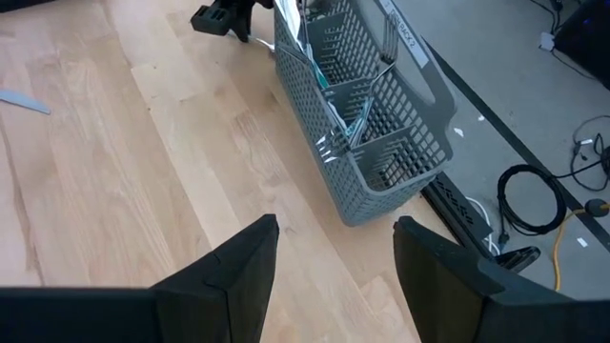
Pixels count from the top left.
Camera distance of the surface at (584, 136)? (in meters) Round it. Approximately 1.6 m.
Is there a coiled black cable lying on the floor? Yes, a coiled black cable is on the grey floor at the right.
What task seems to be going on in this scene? Sorting utensils into a caddy
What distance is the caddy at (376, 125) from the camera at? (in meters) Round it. About 0.4 m from the camera.
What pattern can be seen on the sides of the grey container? Its sides have a grid of many small holes.
